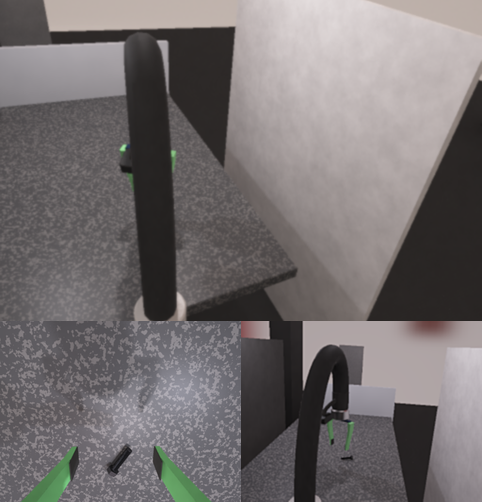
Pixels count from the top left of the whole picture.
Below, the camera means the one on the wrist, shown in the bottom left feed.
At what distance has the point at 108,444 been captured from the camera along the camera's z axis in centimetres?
21.7

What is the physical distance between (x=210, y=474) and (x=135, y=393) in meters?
0.18

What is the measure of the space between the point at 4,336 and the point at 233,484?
38.8 cm

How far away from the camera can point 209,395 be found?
0.20 metres

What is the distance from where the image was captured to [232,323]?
0.564 feet

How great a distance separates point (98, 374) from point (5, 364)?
0.380ft

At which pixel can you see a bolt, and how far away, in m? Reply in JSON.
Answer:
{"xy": [118, 462], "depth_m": 0.212}

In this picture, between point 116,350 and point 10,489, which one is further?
point 10,489

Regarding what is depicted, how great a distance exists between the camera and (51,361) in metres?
0.18

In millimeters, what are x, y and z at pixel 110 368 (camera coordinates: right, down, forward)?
(-13, -54, 185)

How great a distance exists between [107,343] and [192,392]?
126mm

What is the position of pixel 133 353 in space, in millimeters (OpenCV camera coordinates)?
(16, -71, 180)

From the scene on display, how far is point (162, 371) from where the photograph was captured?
0.19m

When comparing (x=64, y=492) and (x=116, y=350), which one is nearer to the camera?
(x=116, y=350)

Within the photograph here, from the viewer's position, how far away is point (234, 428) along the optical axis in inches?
8.31

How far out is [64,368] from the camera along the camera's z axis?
185 mm

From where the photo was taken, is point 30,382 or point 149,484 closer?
point 30,382

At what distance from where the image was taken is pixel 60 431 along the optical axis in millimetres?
210
